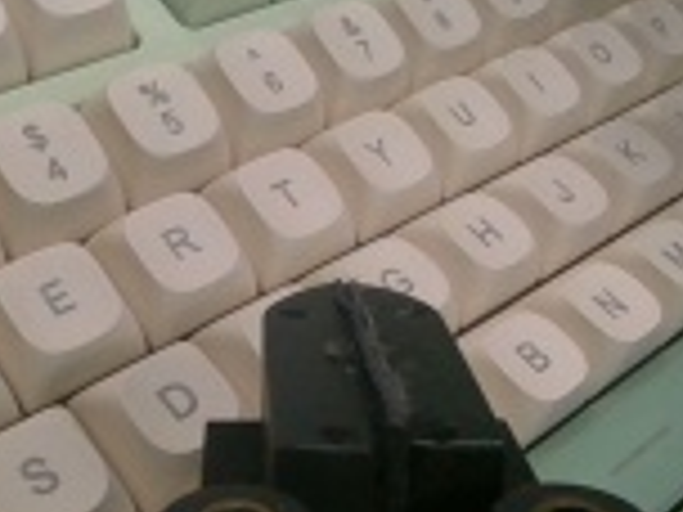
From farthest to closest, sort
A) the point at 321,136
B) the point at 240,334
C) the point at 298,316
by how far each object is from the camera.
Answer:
the point at 321,136 → the point at 240,334 → the point at 298,316

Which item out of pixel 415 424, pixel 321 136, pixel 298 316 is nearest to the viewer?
pixel 415 424

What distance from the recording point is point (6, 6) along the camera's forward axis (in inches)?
5.49

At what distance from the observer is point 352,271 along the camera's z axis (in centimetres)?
13.7

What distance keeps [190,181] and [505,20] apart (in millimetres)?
70

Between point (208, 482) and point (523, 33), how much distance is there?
4.71 inches

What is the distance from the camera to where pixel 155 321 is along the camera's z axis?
0.12 meters

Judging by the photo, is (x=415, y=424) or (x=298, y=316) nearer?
(x=415, y=424)

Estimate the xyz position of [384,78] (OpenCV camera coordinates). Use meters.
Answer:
(0.006, -0.027, 0.157)

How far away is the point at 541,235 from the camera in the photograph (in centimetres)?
15.4

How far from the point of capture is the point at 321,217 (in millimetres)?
138

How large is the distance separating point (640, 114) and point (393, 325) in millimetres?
104

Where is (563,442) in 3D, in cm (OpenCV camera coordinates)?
(2.9, 2.5, 13.1)

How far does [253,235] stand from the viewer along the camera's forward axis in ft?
0.44

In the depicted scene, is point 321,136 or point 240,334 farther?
point 321,136

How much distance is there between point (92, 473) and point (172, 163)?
4.7 centimetres

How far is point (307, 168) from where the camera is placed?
0.466 feet

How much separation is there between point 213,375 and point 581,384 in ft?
0.17

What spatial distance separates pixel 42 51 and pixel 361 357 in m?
0.08

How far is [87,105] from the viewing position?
134 mm

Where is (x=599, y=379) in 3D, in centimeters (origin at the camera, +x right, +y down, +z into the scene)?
(3.6, 1.8, 14.0)

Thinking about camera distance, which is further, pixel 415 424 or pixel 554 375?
pixel 554 375

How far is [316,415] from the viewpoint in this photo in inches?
3.17
